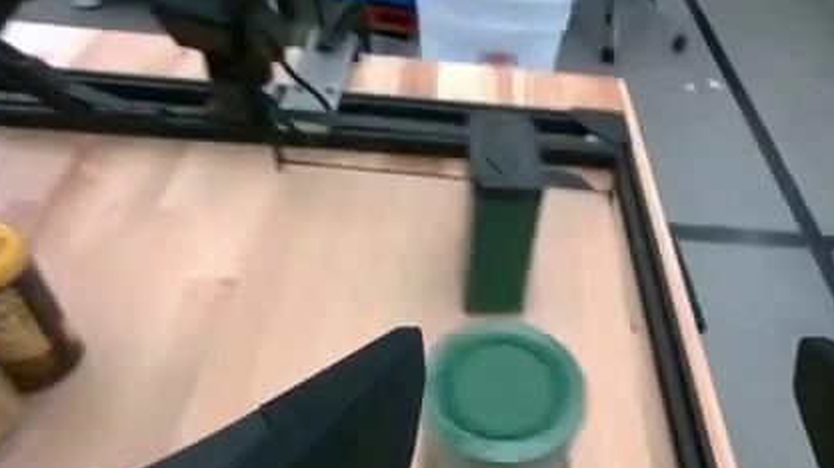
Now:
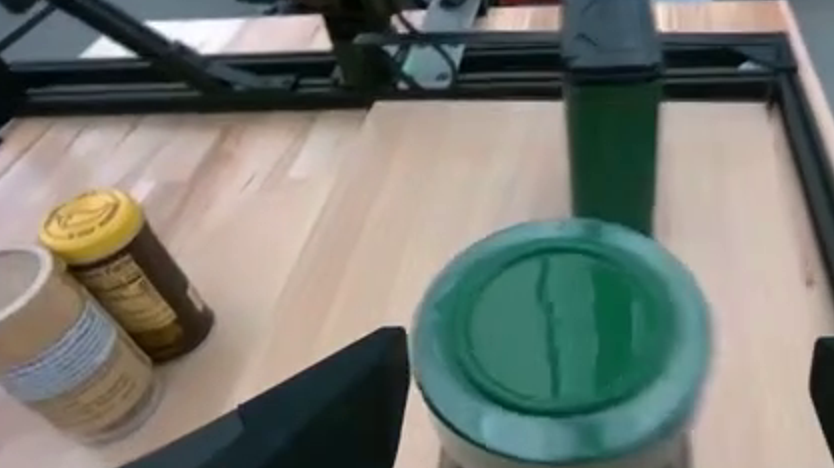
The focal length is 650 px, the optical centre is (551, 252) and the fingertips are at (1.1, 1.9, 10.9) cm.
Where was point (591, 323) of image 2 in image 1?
[521, 386]
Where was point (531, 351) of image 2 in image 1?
[490, 402]
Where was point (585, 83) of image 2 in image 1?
[488, 198]
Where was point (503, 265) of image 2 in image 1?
[469, 351]
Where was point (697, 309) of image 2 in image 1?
[579, 377]
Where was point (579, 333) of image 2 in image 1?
[515, 392]
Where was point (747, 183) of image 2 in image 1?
[588, 249]
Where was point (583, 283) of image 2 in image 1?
[515, 363]
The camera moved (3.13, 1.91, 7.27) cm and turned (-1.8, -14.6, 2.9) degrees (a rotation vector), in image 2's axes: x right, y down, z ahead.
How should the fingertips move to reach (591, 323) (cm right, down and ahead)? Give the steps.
In image 1: (521, 386)
Lens distortion: small
With the camera's turn undone = (521, 386) rotated by (1.8, 14.6, -2.9) degrees = (695, 365)
Parallax in x = 695 - 591 = 104 px
Pixels from centre = 695 - 551 = 144 px
Depth = (focal length * move right - pixels from centre * move ahead) / parallax = (650 * 3.13 - 144 * 7.27) / 104 = (2034.5 - 1046.88) / 104 = 987.62 / 104 = 9.5 cm
Right of the camera = (x - centre x) * depth / focal length = (591 - 551) * 9.5 / 650 = 0.6 cm
Down from the camera = (y - centre y) * depth / focal length = (323 - 252) * 9.5 / 650 = 1.0 cm
Offset = (right, down, depth) - fingertips = (0.6, 1.0, 9.5) - (1.1, 1.9, 10.9) = (-0.5, -0.9, -1.4) cm
Between the fingers? maybe
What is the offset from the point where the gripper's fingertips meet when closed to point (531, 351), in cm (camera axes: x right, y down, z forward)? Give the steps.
In image 1: (490, 402)
Lens distortion: small
With the camera's turn undone = (490, 402) rotated by (1.8, 14.6, -2.9) degrees = (664, 381)
Parallax in x = 664 - 531 = 133 px
Pixels from centre = 664 - 551 = 113 px
Depth = (focal length * move right - pixels from centre * move ahead) / parallax = (650 * 3.13 - 113 * 7.27) / 133 = (2034.5 - 821.51) / 133 = 1212.99 / 133 = 9.1 cm
Right of the camera = (x - centre x) * depth / focal length = (531 - 551) * 9.1 / 650 = -0.3 cm
Down from the camera = (y - centre y) * depth / focal length = (351 - 252) * 9.1 / 650 = 1.4 cm
Offset = (right, down, depth) - fingertips = (-0.3, 1.4, 9.1) - (1.1, 1.9, 10.9) = (-1.4, -0.5, -1.8) cm
Between the fingers? maybe
